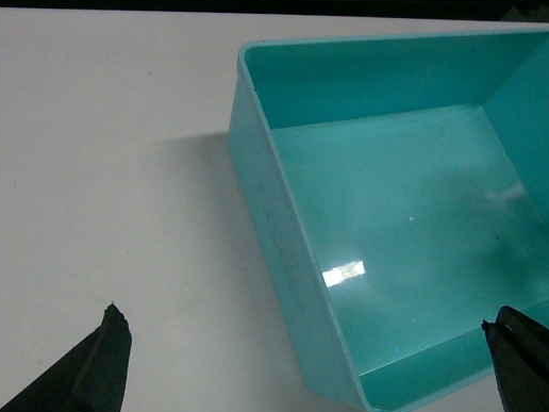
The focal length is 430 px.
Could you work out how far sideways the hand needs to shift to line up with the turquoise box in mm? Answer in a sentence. The side-to-side move that centers the gripper on the turquoise box is 115 millimeters to the right.
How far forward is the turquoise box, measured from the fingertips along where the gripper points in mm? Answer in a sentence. Depth-wise, along the approach, the turquoise box lies in front of the fingers by 308 millimeters.
